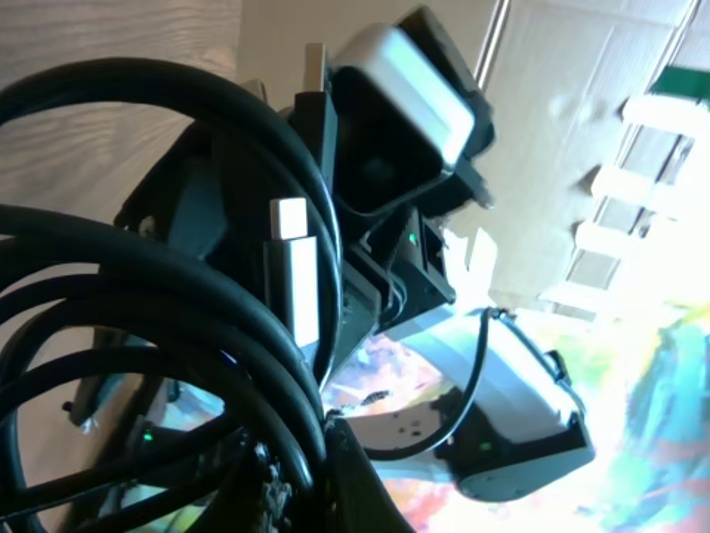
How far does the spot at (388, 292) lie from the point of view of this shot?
19.5 cm
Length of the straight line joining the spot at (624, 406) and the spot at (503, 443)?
125.7 cm
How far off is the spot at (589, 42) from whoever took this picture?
82.3 cm
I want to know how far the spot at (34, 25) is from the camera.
24.6 cm
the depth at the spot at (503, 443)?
40.2 cm
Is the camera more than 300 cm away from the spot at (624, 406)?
no
